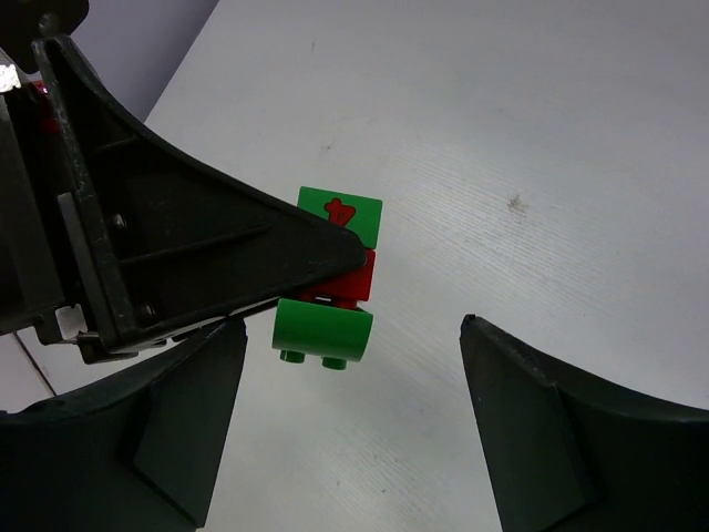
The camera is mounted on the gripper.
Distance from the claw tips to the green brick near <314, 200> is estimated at five centimetres.
